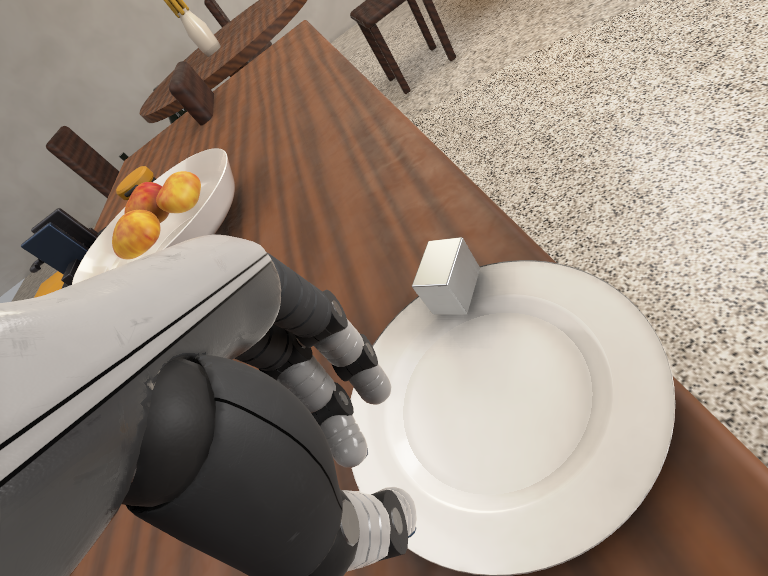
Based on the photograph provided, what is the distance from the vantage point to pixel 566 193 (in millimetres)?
1627

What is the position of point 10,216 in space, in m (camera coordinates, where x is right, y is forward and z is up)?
(-3.871, 4.668, 0.741)

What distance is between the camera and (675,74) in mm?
1714

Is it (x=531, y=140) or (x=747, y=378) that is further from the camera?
(x=531, y=140)

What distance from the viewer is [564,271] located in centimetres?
42.1

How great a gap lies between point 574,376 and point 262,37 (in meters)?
2.330

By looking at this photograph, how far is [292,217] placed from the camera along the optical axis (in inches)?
31.96

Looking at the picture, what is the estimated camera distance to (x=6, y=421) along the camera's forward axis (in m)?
0.067

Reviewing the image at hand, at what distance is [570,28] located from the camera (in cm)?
231.6

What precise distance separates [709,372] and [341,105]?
105.2 cm

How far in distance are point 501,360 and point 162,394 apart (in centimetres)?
35.7

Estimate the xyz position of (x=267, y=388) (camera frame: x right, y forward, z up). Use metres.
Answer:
(-0.028, 0.109, -0.024)

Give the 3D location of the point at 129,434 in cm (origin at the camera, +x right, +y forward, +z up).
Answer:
(-4.6, 8.1, -2.6)

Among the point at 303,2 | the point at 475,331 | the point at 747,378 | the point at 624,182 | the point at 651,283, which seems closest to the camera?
the point at 475,331

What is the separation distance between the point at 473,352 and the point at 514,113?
196.1 centimetres

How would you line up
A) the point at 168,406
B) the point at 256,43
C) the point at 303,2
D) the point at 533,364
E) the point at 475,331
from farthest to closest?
the point at 303,2
the point at 256,43
the point at 475,331
the point at 533,364
the point at 168,406

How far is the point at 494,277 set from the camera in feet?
1.512

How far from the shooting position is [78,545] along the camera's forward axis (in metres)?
0.075

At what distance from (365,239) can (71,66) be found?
15.804 feet

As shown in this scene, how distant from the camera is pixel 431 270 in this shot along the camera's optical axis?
43.6 centimetres

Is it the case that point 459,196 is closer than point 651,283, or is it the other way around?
point 459,196

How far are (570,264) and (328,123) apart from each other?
88.4 cm

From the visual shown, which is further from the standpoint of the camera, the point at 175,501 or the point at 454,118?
the point at 454,118
